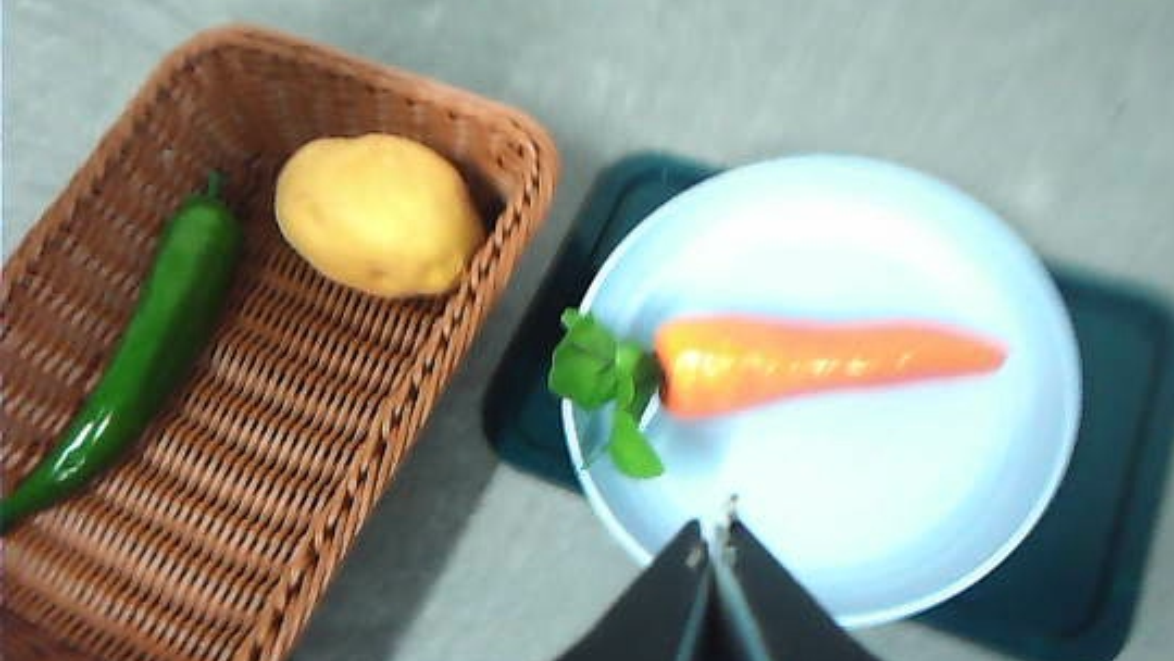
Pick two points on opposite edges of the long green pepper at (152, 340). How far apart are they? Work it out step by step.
Real size ≈ 13.7 cm
Endpoints: (56, 503), (231, 210)
Apparent size = √((231 − 56)² + (503 − 210)²) = 341 px
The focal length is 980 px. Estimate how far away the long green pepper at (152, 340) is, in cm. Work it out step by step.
Distance = focal length × real size / apparent size = 980 × 13.7 / 341 = 39.4 cm
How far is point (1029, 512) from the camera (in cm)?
35.1
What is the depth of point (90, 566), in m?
0.388
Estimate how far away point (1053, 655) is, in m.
0.356
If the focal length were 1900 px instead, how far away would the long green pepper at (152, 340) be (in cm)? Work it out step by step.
Distance = focal length × real size / apparent size = 1900 × 13.7 / 341 = 76.3 cm
